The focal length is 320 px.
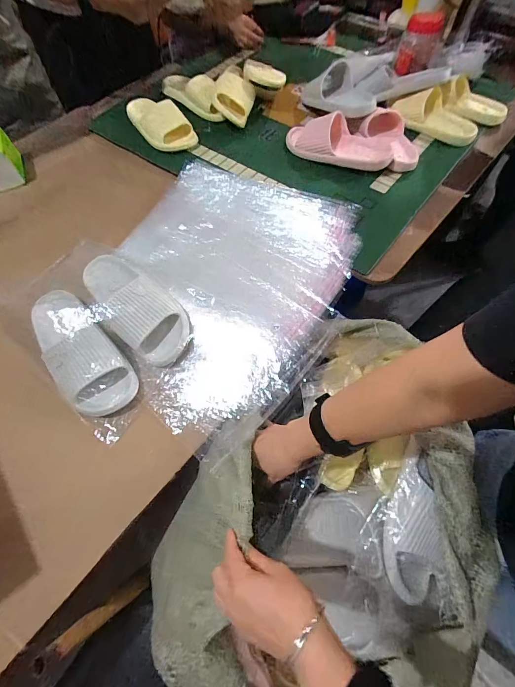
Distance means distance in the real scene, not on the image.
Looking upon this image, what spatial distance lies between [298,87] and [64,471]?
3.735ft

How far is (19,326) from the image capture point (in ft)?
1.76

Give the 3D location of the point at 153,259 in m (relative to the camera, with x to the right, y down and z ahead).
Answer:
(-0.200, -0.161, 0.604)

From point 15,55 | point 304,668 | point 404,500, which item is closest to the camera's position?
point 304,668

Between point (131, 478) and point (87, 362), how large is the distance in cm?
19.0

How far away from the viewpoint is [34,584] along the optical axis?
0.42 metres

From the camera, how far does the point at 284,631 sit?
0.27 meters

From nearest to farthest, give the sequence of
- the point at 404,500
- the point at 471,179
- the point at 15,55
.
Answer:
the point at 404,500
the point at 471,179
the point at 15,55

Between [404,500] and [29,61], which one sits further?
[29,61]

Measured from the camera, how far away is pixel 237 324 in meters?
0.54

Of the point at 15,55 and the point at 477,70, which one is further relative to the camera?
the point at 15,55

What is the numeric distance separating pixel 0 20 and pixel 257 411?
83.29 inches

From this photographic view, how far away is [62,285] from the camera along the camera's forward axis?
622mm

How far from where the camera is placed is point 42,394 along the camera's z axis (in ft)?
1.70

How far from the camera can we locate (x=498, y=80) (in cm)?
96.5

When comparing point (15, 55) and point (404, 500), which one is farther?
point (15, 55)

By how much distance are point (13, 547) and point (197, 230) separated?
590 millimetres

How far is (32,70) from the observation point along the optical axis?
160.3 centimetres

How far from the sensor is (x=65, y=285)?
623 millimetres

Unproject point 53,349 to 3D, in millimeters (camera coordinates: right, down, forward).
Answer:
(-319, 10, 493)

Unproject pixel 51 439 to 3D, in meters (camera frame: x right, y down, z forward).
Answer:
(-0.325, 0.152, 0.498)

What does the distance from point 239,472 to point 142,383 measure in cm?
22.1

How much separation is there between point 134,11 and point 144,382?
0.84 metres
